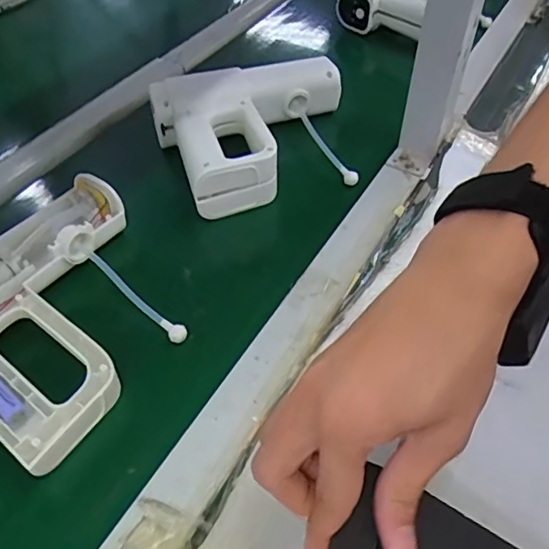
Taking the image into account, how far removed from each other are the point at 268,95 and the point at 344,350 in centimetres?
41.4

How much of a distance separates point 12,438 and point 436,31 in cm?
45.9

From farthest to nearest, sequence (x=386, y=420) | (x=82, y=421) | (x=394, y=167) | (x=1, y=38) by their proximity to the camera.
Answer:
(x=1, y=38) > (x=394, y=167) > (x=82, y=421) > (x=386, y=420)

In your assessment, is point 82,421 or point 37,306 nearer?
point 82,421

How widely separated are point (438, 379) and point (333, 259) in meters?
0.26

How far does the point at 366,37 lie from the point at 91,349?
61.8 cm

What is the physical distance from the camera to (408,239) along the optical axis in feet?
1.57

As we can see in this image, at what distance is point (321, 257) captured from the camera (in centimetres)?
48.2

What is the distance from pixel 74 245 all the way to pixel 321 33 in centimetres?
54.2

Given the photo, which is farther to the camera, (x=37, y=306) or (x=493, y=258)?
(x=37, y=306)

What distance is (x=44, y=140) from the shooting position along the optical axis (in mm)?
609

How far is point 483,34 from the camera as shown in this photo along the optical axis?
0.76m

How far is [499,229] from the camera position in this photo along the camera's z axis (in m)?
0.24

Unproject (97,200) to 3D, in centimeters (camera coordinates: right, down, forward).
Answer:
(-15.9, -6.7, 48.8)

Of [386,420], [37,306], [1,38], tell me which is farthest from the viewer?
[1,38]

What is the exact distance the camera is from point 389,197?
532 mm

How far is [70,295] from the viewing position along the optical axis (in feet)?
1.47

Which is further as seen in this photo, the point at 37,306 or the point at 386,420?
the point at 37,306

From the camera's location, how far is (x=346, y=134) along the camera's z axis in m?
0.62

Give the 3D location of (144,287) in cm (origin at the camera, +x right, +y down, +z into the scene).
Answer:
(-11.1, 1.1, 46.2)

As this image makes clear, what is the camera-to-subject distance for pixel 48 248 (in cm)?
44.4

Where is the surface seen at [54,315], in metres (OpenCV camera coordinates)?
(-0.164, 0.030, 0.404)

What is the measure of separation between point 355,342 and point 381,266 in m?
0.22
